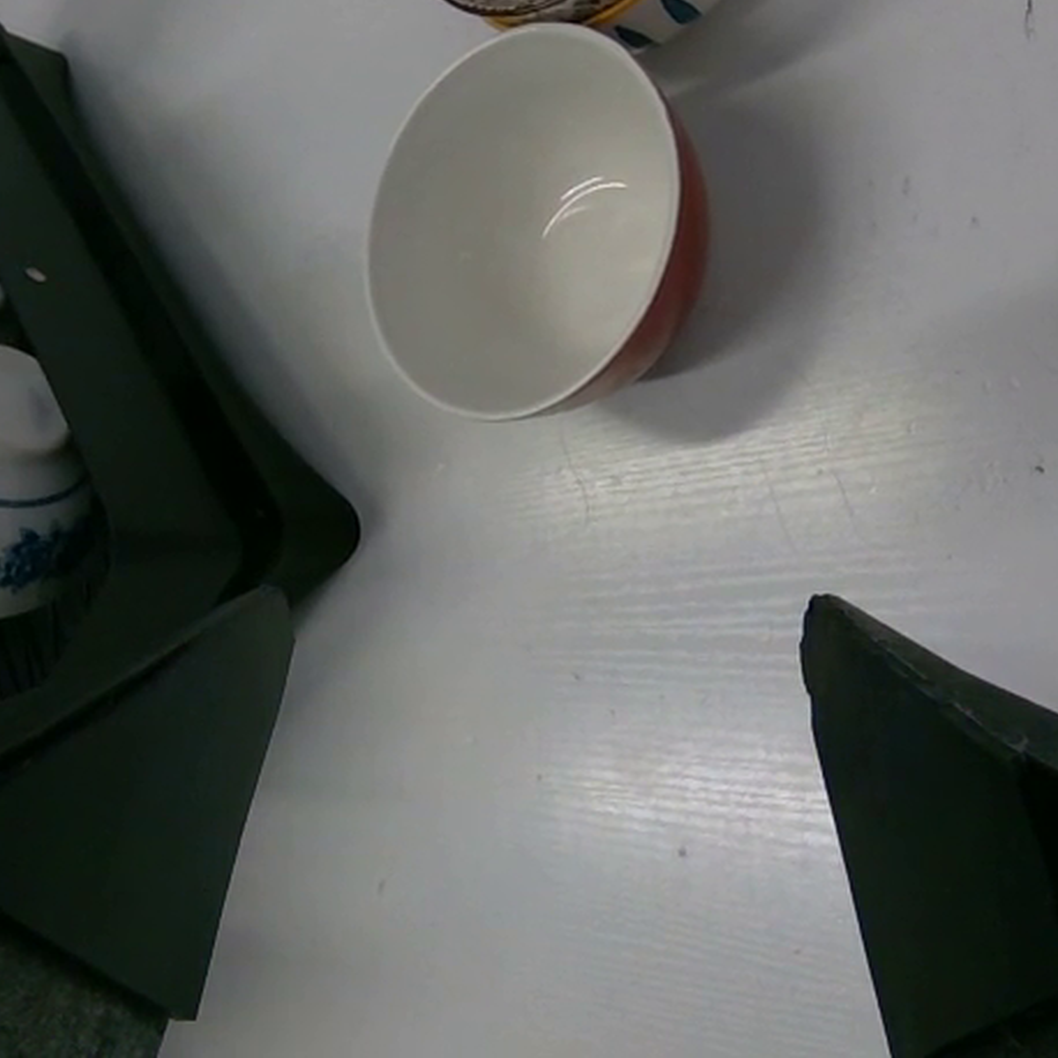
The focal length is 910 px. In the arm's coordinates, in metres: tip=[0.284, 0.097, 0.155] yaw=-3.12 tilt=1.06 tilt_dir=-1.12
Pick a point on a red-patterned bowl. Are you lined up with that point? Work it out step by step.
Red-patterned bowl: pixel (541, 204)
Going straight down, the gripper lands at: (853, 579)
Offset right in the image ≈ -0.106 m
Offset up in the image ≈ 0.131 m
Image right, in the arm's axes = (cos(yaw), sin(yaw)) = (cos(-3.12), sin(-3.12)) = (-1.000, -0.022)
Image up, in the arm's axes = (-sin(yaw), cos(yaw)) = (0.022, -1.000)
Move = offset right × image right + offset up × image up = -0.106 × (-1.000, -0.022) + 0.131 × (0.022, -1.000) = (0.109, -0.129) m
New position = tip + move = (0.284, 0.097) + (0.109, -0.129) = (0.393, -0.032) m
Length of the move = √(0.109² + (-0.129)²) = 0.169 m
Lined up (within 0.02 m)? 0.169 ≥ 0.02, so no
